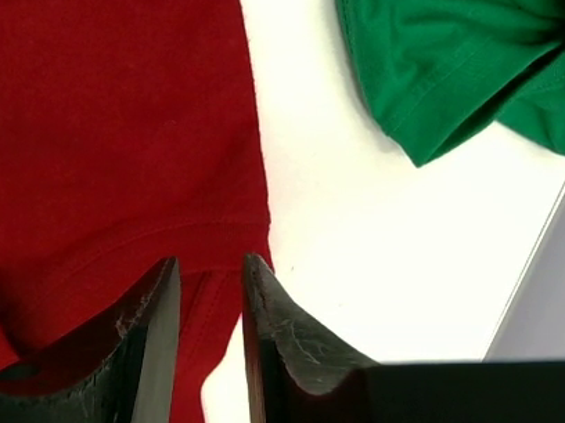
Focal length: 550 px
Prompt: The surface at <13, 329> — depth?
Response: 18.7 centimeters

Prompt: The surface at <308, 416> — depth?
Response: 4.6 centimeters

Prompt: The surface at <323, 181> — depth?
Response: 24.2 centimeters

Prompt: The surface at <110, 89> — depth?
Response: 17.6 centimeters

Prompt: The surface at <198, 112> — depth?
Response: 19.5 centimeters

Prompt: The surface at <128, 274> — depth?
Response: 20.2 centimeters

Prompt: So how far away from us is the surface at <294, 325> in this picture?
Response: 9.5 centimeters

